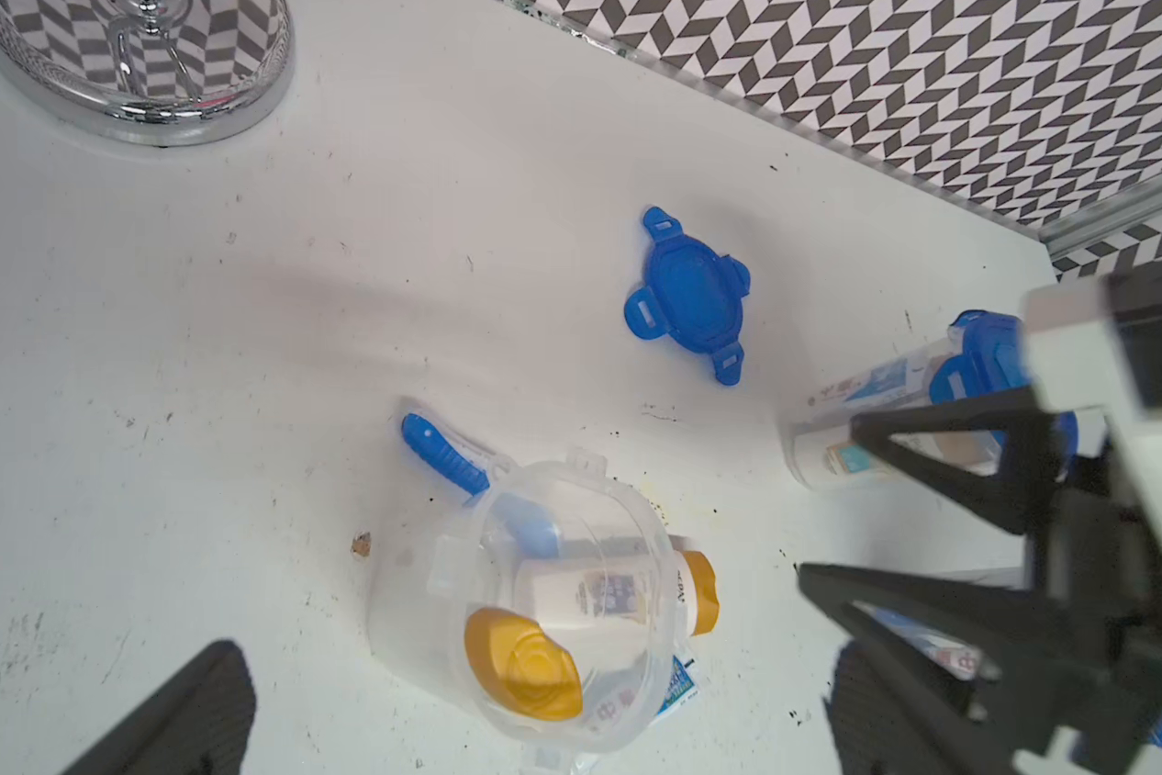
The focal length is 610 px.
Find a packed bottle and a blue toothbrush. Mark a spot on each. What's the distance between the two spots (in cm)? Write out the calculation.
Packed bottle: at (520, 662), depth ≈ 19.1 cm
Blue toothbrush: at (441, 454), depth ≈ 32.8 cm
Offset in the image plane ≈ 5.0 cm
Depth offset = 32.8 - 19.1 = 13.7 cm
Straight-line distance = √(offset in the image plane² + depth offset²) = √(5.0² + 13.7²) = 14.6 cm
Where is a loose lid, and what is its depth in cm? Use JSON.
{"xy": [688, 295], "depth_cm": 44.7}
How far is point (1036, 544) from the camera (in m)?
0.25
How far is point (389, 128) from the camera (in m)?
0.40
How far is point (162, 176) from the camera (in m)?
0.33
